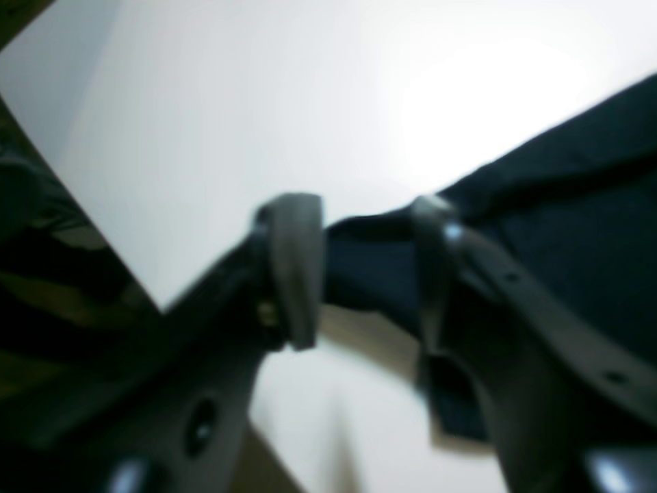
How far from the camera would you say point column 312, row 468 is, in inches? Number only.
9
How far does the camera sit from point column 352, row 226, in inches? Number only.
10
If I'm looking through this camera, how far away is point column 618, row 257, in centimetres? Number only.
21
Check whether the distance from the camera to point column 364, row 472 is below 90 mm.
no
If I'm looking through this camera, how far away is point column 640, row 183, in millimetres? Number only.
214
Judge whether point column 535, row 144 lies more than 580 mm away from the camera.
no
